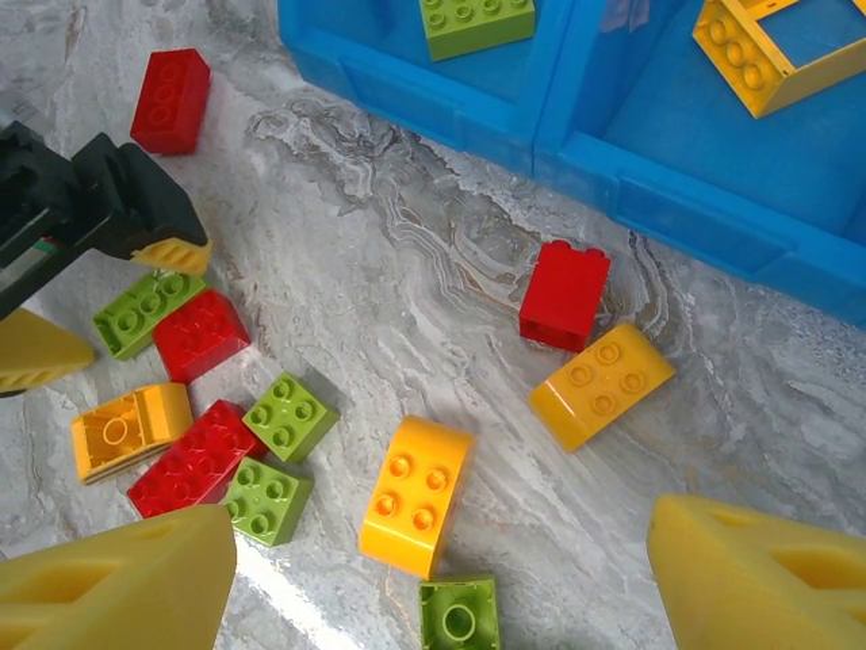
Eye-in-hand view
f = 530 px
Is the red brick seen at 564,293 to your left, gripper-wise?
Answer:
Nope
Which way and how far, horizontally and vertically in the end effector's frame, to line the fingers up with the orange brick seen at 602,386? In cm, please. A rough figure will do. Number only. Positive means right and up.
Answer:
(7, -5)
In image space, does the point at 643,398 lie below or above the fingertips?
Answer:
Above
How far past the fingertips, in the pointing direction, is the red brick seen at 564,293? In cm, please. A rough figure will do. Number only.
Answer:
15
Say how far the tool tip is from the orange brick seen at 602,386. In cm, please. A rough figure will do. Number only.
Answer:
16
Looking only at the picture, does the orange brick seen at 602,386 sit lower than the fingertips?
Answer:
Nope
